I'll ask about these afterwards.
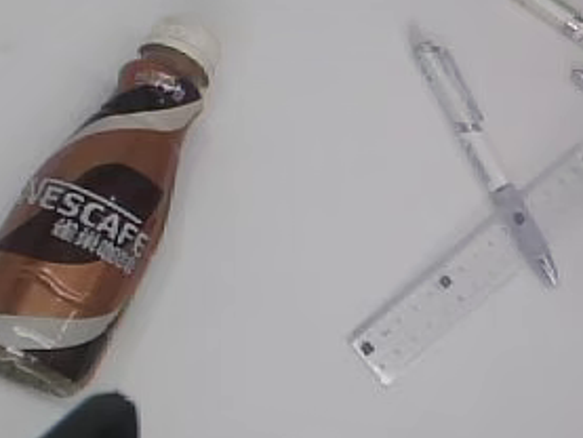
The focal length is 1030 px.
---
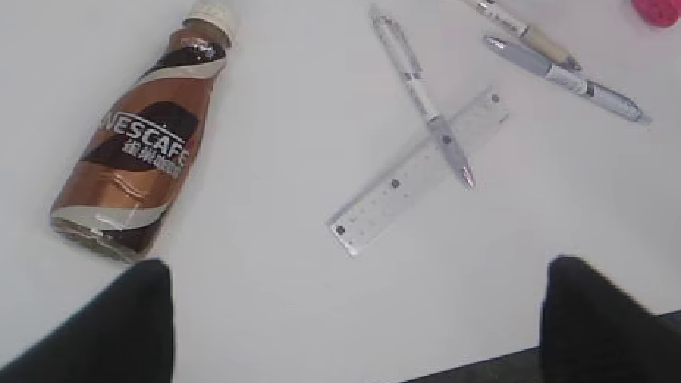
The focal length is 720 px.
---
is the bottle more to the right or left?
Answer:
Left
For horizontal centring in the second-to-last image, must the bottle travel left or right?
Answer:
Right
